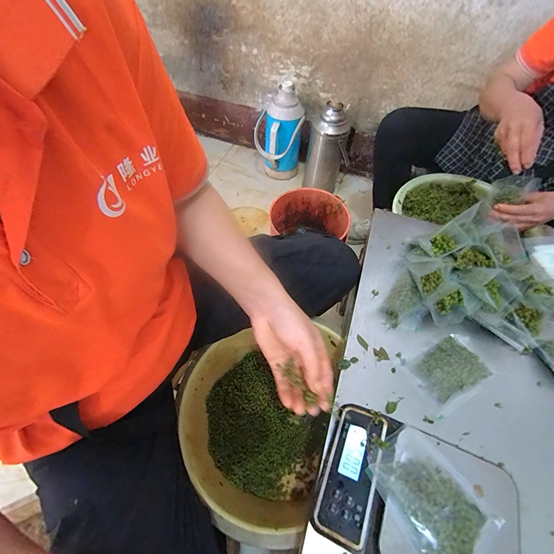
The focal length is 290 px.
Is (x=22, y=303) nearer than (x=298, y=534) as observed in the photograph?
Yes

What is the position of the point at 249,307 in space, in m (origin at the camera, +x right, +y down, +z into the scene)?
(-0.036, 0.040, 0.378)

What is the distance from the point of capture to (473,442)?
0.417 metres

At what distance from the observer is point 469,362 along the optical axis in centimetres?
45.2

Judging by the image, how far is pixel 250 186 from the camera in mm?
1332

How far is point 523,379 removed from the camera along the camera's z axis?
0.469 m

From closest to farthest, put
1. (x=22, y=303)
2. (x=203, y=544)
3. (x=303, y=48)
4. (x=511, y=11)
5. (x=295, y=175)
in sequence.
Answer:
(x=22, y=303), (x=203, y=544), (x=511, y=11), (x=303, y=48), (x=295, y=175)

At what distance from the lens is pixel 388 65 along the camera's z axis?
1008 millimetres

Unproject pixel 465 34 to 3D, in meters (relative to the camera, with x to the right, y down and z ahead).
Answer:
(0.574, -0.737, 0.883)

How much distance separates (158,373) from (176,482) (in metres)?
0.146

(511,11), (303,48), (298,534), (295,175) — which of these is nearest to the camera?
(298,534)

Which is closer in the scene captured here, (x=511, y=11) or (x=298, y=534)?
(x=298, y=534)

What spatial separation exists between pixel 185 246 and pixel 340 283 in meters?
0.267

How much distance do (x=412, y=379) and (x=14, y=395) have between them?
481 millimetres

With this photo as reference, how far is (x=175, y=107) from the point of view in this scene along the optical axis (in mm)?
301

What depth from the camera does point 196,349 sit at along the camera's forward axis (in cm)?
53.1

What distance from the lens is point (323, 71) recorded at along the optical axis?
1.088 m

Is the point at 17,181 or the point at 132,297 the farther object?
the point at 132,297

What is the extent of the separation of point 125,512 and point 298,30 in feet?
4.434

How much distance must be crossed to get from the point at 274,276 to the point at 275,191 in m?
0.979

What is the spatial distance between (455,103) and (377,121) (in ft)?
0.871

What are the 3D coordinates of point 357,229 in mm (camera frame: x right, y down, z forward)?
(315, -185, 1135)

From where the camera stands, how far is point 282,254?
0.542 metres
